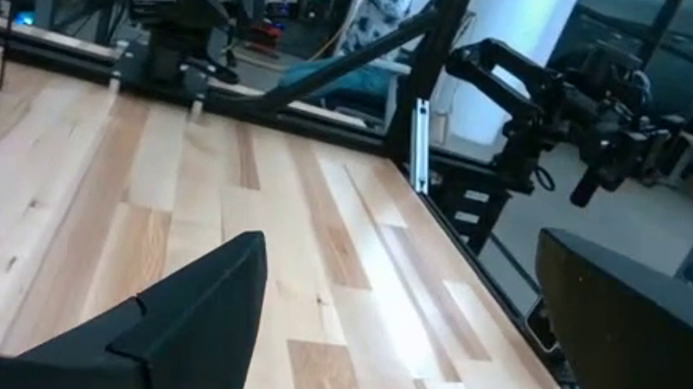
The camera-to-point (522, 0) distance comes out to 457cm.
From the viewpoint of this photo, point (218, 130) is 68cm away.
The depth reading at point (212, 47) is 71cm.
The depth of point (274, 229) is 50cm.
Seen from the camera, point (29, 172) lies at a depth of 44cm.
